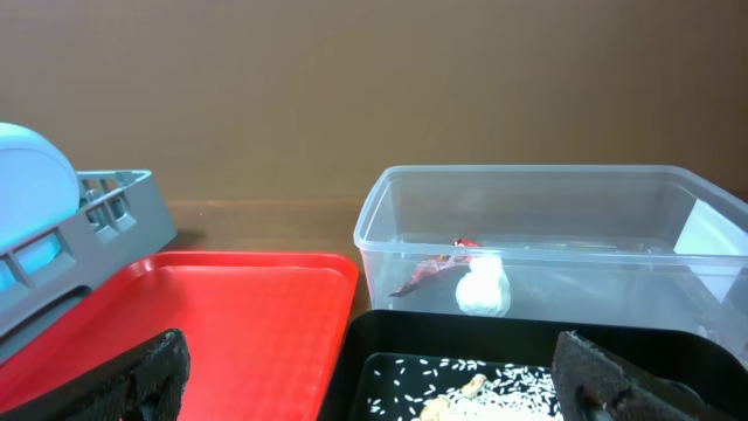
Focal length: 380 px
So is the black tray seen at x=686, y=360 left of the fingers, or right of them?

I'm going with right.

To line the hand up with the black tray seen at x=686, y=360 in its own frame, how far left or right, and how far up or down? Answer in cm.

Move 23.1 cm right and 14.3 cm down.

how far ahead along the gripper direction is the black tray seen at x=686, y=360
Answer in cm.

Still 13.4 cm.

